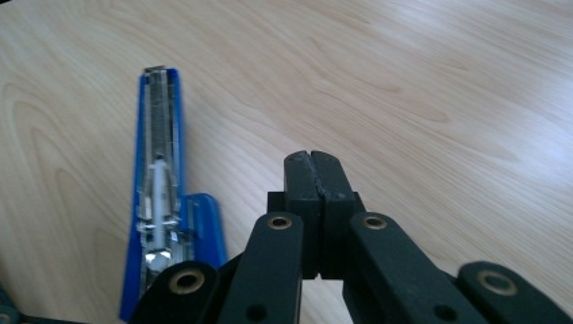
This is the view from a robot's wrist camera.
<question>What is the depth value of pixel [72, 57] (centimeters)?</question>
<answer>26.3cm.</answer>
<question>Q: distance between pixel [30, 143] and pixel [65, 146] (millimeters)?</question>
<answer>27mm.</answer>
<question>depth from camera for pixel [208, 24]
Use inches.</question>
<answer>11.2in.</answer>
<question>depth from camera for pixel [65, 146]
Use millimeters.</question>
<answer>206mm.</answer>
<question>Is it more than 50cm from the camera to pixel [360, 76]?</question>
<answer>No.</answer>
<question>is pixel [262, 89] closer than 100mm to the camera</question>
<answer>No.</answer>
